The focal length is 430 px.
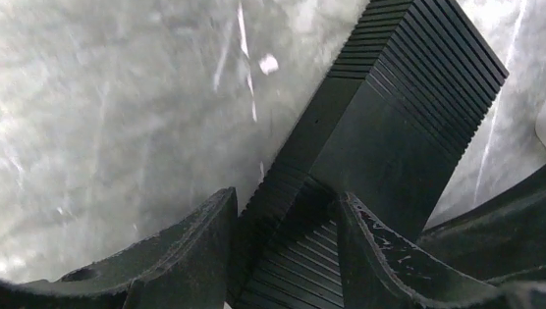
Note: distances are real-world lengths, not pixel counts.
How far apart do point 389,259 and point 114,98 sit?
0.098 metres

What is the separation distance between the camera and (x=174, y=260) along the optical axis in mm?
84

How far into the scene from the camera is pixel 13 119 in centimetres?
12.5

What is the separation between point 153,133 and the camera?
0.144m

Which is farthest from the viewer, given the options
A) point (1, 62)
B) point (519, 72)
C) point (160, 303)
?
point (519, 72)

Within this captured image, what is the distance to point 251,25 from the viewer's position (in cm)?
15.2

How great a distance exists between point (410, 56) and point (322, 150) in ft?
0.163

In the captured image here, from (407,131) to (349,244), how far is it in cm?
8.0

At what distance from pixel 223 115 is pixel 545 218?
0.145 metres

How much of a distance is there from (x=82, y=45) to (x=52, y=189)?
1.75 inches

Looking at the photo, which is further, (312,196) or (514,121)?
(514,121)

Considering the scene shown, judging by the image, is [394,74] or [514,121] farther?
[514,121]

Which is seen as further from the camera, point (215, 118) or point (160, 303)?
point (215, 118)

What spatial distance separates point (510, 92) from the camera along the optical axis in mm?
225

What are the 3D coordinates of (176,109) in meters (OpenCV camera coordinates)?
(-0.032, -0.015, 0.145)

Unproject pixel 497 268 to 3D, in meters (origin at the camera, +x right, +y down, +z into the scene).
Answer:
(0.104, 0.053, 0.190)

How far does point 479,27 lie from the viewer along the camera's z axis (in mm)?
206

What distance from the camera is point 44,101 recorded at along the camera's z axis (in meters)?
0.128

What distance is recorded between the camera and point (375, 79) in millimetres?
149

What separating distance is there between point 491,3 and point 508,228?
113 millimetres

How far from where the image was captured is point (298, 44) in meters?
0.162

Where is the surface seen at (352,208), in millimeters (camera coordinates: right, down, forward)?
(23, 15, 120)

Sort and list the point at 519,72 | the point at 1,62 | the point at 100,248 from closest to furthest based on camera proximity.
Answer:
the point at 1,62 → the point at 100,248 → the point at 519,72
